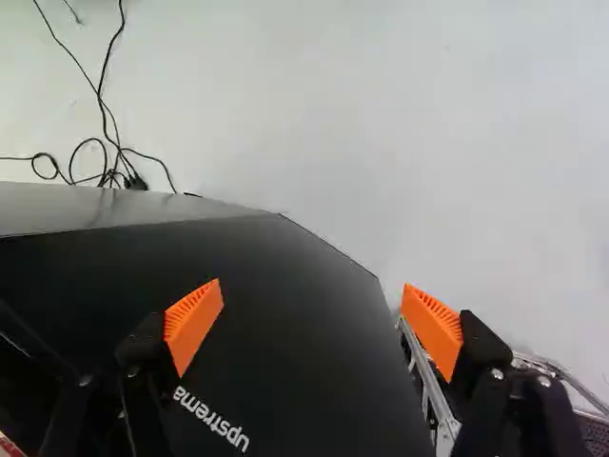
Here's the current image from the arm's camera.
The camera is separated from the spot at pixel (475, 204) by 76.6 centimeters.
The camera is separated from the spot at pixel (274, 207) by 90.4 centimeters.
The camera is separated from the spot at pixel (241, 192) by 91.9 centimeters.
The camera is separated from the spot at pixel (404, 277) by 84.0 centimeters.
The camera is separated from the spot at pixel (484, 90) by 72.2 centimeters.
